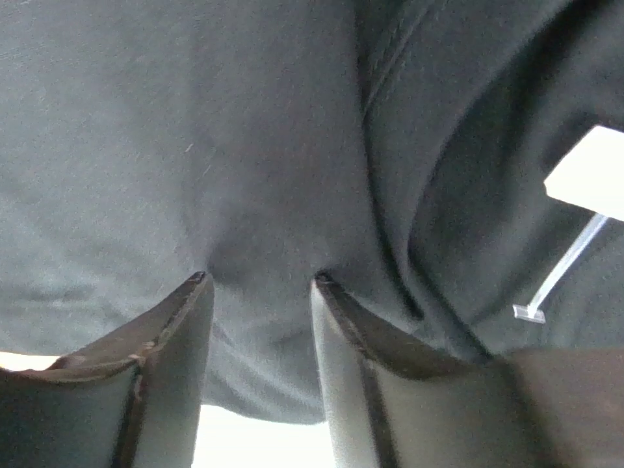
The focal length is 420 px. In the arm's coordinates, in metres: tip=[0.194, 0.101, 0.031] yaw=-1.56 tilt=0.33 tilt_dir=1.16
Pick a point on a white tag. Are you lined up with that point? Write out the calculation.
White tag: pixel (614, 170)
Going straight down, the gripper lands at: (263, 274)
Error right in the picture ≈ 0.087 m
Error up in the picture ≈ 0.056 m
Picture right, in the arm's axes = (cos(yaw), sin(yaw)) = (cos(-1.56), sin(-1.56)) = (0.011, -1.000)
Picture up, in the arm's axes = (-sin(yaw), cos(yaw)) = (1.000, 0.011)
Move = error right * picture right + error up * picture up = 0.087 * (0.011, -1.000) + 0.056 * (1.000, 0.011) = (0.057, -0.086) m
Target = tip + move = (0.194, 0.101) + (0.057, -0.086) = (0.251, 0.015) m
Distance to move = sqrt(0.057^2 + (-0.086)^2) = 0.103 m
Lined up (within 0.02 m)? 0.103 >= 0.02, so no
